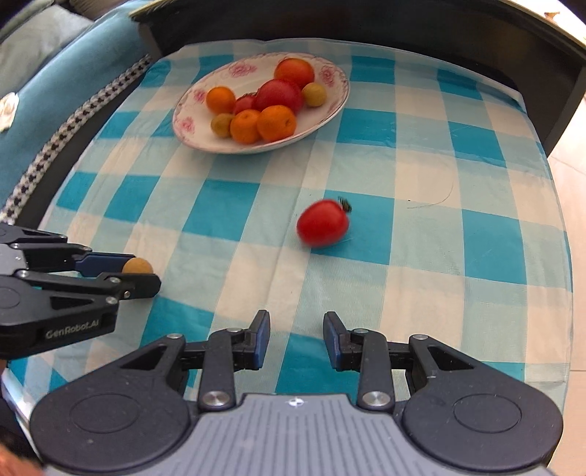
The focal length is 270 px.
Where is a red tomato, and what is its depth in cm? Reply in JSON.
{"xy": [322, 222], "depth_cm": 17.4}
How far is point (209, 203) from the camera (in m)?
0.228
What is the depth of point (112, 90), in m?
0.306
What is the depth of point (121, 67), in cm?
30.3
